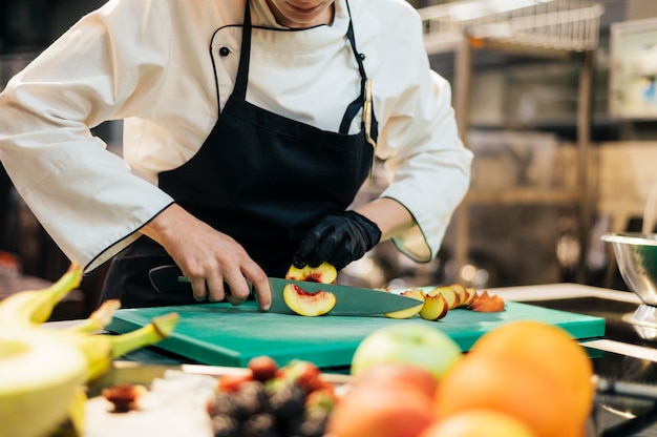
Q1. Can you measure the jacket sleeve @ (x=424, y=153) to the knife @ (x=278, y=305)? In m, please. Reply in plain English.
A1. Approximately 0.43 metres.

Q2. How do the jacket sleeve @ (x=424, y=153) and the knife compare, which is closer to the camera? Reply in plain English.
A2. The knife is closer to the camera.

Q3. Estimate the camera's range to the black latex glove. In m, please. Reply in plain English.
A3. Somewhere near 1.41 metres.

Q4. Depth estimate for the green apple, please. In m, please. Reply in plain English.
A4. Depth: 0.89 metres.

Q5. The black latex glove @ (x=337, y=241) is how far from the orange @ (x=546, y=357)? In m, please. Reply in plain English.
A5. 0.62 metres or so.

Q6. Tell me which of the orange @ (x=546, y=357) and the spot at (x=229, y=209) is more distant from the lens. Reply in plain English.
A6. I think the spot at (x=229, y=209).

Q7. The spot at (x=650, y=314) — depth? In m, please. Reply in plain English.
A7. The depth is 1.47 metres.

